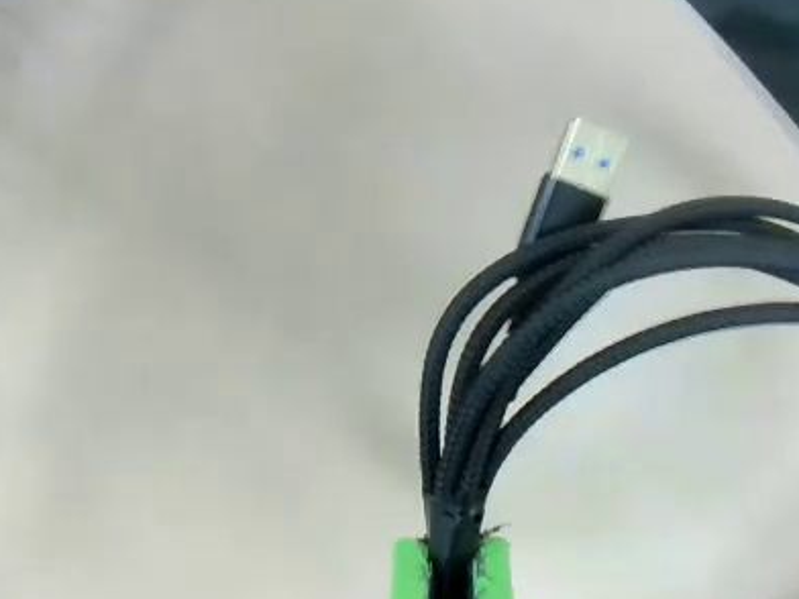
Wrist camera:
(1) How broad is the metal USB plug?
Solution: About 0.012 m.
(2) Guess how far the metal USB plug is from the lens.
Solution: About 0.131 m.
